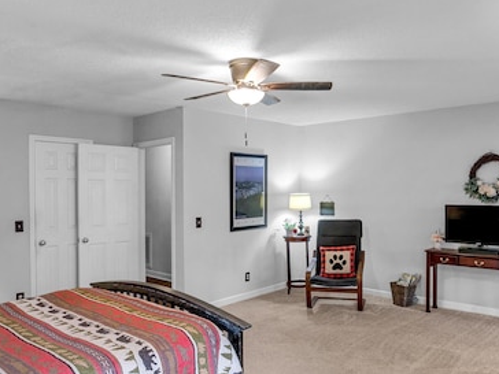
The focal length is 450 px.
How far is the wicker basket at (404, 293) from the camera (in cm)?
523.8
